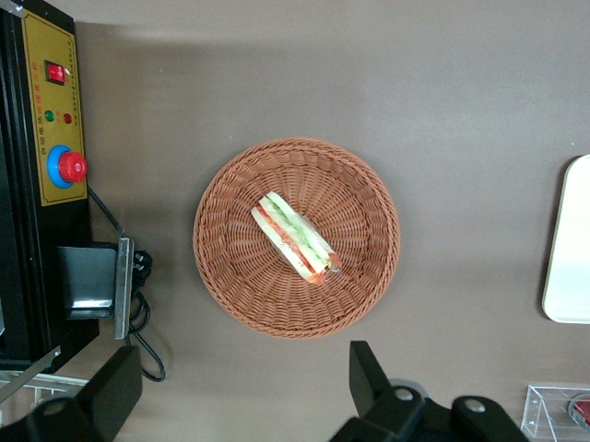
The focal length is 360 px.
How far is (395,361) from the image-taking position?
1.979 feet

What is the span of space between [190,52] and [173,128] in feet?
0.364

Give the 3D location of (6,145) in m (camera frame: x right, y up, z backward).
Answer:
(-0.336, 0.093, -0.411)

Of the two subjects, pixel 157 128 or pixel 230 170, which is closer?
pixel 230 170

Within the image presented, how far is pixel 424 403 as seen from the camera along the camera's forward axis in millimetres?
103

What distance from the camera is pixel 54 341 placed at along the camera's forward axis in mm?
491

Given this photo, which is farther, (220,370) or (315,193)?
(220,370)

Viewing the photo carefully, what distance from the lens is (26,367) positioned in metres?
0.463

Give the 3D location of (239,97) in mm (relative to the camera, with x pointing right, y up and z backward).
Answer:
(-86, 190, -527)

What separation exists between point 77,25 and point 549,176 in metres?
0.731

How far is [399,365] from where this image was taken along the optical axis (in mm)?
605

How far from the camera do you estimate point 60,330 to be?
506 millimetres

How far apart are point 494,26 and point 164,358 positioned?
729 mm

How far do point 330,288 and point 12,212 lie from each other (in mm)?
430

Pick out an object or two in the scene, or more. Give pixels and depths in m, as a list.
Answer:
- tabletop (442, 83): 0.515 m
- sandwich (294, 237): 0.465 m
- tray (568, 250): 0.553 m

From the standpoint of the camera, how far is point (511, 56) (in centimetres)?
50.6

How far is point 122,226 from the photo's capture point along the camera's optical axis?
57.0 cm

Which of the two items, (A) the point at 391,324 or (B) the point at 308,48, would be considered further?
(A) the point at 391,324
